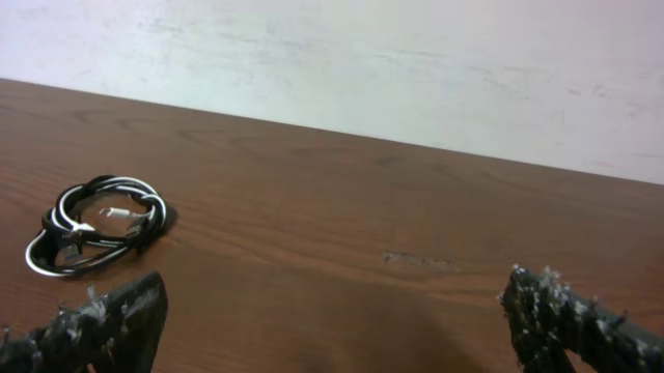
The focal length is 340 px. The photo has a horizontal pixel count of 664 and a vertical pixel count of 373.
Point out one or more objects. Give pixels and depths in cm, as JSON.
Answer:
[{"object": "faint pale scuff", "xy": [415, 258], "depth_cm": 35.2}]

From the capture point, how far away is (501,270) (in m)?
0.349

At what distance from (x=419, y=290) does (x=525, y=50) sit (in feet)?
1.350

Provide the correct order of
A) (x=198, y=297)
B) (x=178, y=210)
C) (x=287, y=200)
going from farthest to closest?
1. (x=287, y=200)
2. (x=178, y=210)
3. (x=198, y=297)

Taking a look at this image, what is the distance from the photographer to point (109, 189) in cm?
38.3

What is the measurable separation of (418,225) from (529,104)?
0.311 meters

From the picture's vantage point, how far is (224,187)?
431 millimetres

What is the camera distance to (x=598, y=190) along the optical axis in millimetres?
515

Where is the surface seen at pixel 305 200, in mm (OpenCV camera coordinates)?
(-29, 19, 423)

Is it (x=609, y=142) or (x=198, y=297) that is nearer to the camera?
(x=198, y=297)

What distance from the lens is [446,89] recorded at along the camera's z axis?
550mm

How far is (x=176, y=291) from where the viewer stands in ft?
0.953

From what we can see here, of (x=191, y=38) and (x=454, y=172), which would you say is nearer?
(x=454, y=172)

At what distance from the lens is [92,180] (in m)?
0.376

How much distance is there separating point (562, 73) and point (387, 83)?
0.864 ft

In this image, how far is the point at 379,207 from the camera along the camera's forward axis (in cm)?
42.4

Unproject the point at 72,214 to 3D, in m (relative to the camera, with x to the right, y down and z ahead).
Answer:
(-0.276, 0.032, 0.358)

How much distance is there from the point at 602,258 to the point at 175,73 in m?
0.698
